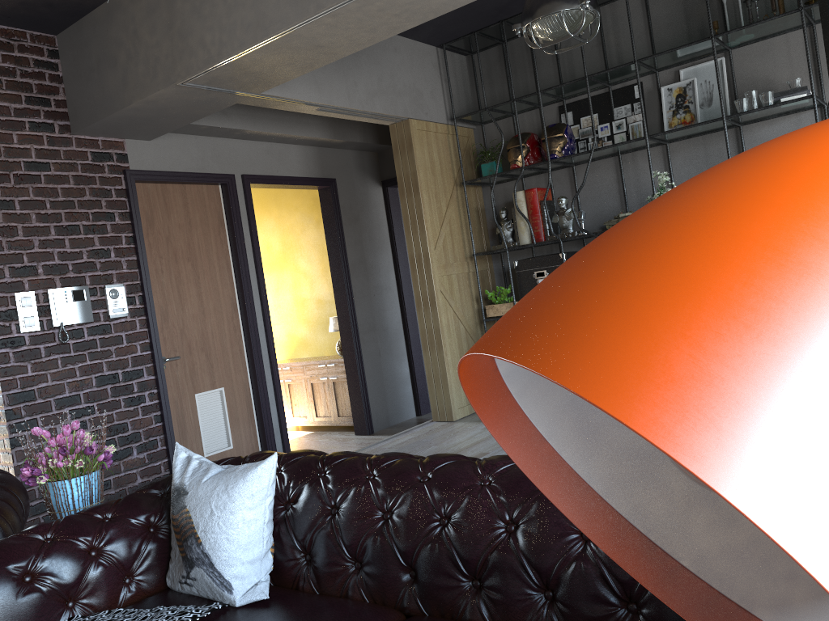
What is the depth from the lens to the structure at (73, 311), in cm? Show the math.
Edge pixels: (58, 287), (66, 342)
Physical size across the line of sight ≈ 37.0 cm
Size in pixels = √((66 − 58)² + (342 − 287)²) = 56 px
Focal length ≈ 720 px
Depth = focal length × physical size / size in pixels = 720 × 37.0 / 56 = 475.7 cm
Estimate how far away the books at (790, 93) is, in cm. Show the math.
Edge pixels: (774, 98), (809, 90)
Physical size across the line of sight ≈ 25.6 cm
Size in pixels = √((809 − 774)² + (98 − 90)²) = 36 px
Depth = focal length × physical size / size in pixels = 720 × 25.6 / 36 = 512.0 cm
